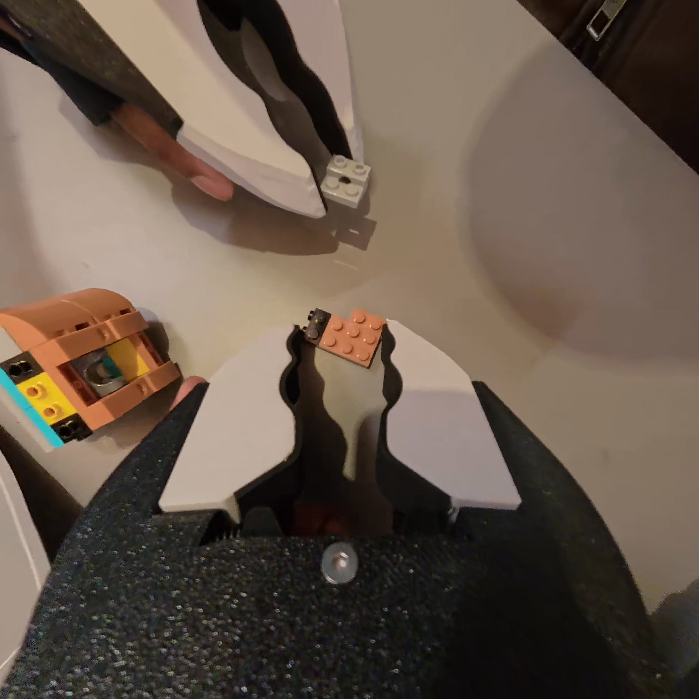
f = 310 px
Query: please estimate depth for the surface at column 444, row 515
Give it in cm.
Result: The camera is 6.5 centimetres from the surface at column 444, row 515.
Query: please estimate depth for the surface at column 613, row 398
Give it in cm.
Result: The camera is 15.1 centimetres from the surface at column 613, row 398.
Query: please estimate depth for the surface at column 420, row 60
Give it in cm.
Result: The camera is 17.6 centimetres from the surface at column 420, row 60.
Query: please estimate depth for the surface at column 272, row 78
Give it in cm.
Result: The camera is 13.9 centimetres from the surface at column 272, row 78.
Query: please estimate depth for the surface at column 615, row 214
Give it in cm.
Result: The camera is 16.7 centimetres from the surface at column 615, row 214.
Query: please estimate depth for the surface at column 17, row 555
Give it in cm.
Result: The camera is 10.6 centimetres from the surface at column 17, row 555.
